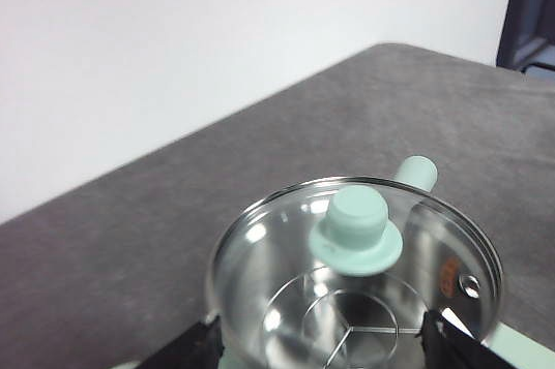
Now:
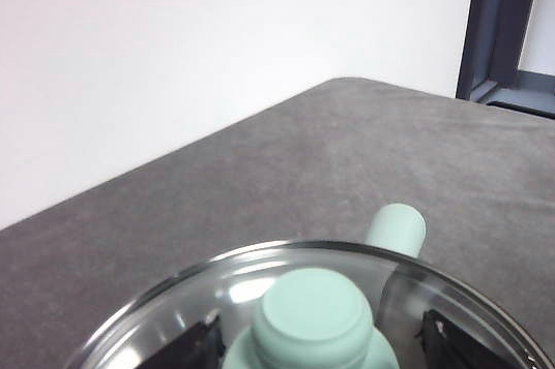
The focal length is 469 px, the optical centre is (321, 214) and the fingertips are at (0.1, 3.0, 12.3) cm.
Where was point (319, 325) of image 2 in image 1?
[361, 212]
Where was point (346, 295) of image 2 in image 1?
[375, 197]
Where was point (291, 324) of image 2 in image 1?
[347, 211]
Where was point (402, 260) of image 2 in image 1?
[415, 191]
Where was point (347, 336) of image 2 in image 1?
[374, 215]
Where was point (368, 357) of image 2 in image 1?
[385, 230]
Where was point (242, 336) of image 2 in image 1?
[320, 223]
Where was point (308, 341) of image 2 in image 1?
[355, 217]
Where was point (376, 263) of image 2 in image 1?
[401, 194]
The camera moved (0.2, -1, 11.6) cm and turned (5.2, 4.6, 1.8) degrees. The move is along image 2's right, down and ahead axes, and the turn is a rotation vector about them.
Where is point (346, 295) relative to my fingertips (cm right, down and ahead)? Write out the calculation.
Same point in image 1: (375, 197)
Lens distortion: small
With the camera's turn undone = (375, 197) rotated by (-5.2, -4.6, -1.8) degrees = (337, 238)
Disparity in y = 238 - 295 = -57 px
Pixels from centre = 238 - 214 = 24 px
Depth = (focal length · move down - pixels from centre · move ahead) / disparity = (469 · (-1) - 24 · 11.6) / (-57) = (-469 - 278.4) / (-57) = -747.4 / (-57) = 13.1 cm
Right of the camera = (x - centre x) · depth / focal length = (346 - 321) · 13.1 / 469 = 0.7 cm
Down from the camera = (y - centre y) · depth / focal length = (295 - 214) · 13.1 / 469 = 2.3 cm
Offset = (right, down, depth) - fingertips = (0.7, 2.3, 13.1) - (0.1, 3.0, 12.3) = (0.6, -0.7, 0.8) cm
Between the fingers? maybe
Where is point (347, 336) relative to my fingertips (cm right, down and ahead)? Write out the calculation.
Same point in image 1: (374, 215)
Lens distortion: small
With the camera's turn undone = (374, 215) rotated by (-5.2, -4.6, -1.8) degrees = (337, 257)
Disparity in y = 257 - 336 = -79 px
Pixels from centre = 257 - 214 = 43 px
Depth = (focal length · move down - pixels from centre · move ahead) / disparity = (469 · (-1) - 43 · 11.6) / (-79) = (-469 - 498.8) / (-79) = -967.8 / (-79) = 12.3 cm
Right of the camera = (x - centre x) · depth / focal length = (347 - 321) · 12.3 / 469 = 0.7 cm
Down from the camera = (y - centre y) · depth / focal length = (336 - 214) · 12.3 / 469 = 3.2 cm
Offset = (right, down, depth) - fingertips = (0.7, 3.2, 12.3) - (0.1, 3.0, 12.3) = (0.6, 0.2, 0.0) cm
Between the fingers? yes
